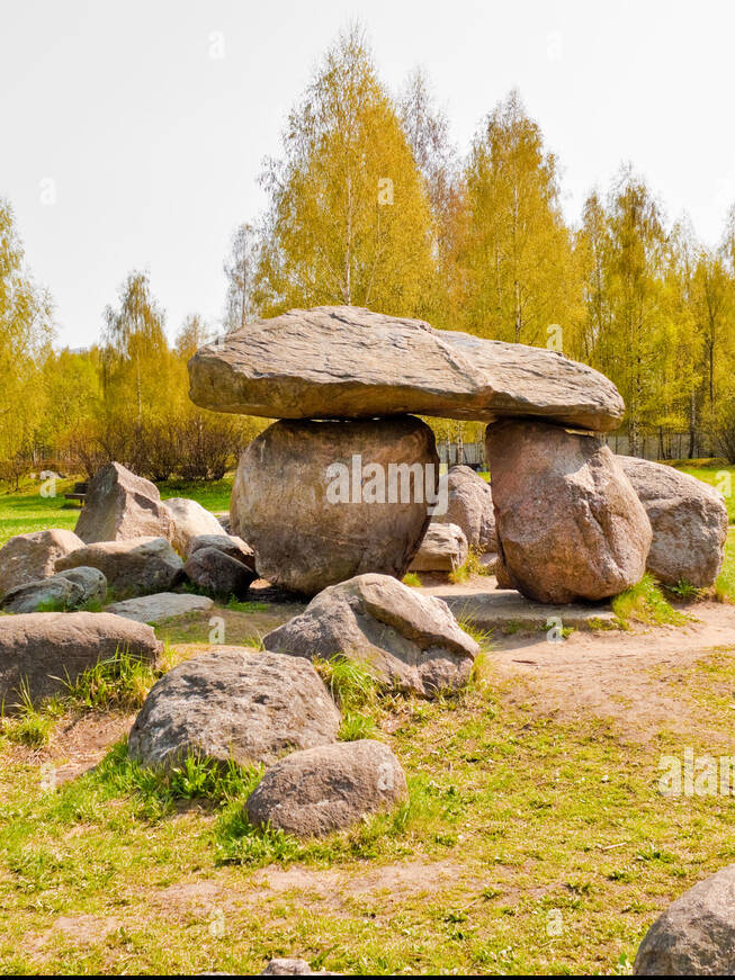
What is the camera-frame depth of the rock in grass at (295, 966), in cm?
361.9
